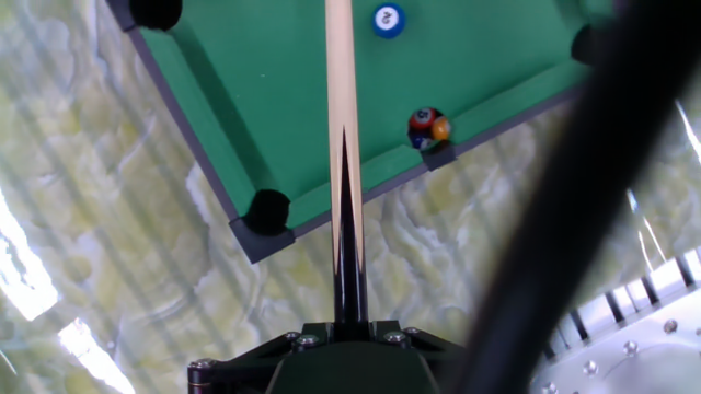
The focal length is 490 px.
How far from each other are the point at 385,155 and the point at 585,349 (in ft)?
0.980

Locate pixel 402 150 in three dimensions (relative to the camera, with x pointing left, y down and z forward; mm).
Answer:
(-37, -42, 385)

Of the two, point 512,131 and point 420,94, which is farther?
point 512,131

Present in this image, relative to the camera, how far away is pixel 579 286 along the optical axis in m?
0.492

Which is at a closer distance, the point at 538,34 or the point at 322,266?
the point at 538,34

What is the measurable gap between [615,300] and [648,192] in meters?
0.112

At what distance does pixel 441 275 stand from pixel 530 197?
0.368 ft

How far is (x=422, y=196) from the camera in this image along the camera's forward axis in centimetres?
46.4

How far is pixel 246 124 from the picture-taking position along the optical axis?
388 mm

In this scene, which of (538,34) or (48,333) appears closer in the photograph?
(538,34)

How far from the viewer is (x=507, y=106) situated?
385 mm

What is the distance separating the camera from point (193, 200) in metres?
0.450

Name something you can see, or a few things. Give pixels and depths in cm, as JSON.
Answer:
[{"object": "blue pool ball", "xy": [388, 18], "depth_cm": 36.1}]

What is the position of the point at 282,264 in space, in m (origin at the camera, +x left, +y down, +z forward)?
(0.069, 0.057, 0.466)

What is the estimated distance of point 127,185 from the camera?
443 mm

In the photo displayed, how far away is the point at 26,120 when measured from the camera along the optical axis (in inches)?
16.83

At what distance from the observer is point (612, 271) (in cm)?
49.2

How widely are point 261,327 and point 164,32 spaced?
0.898 ft
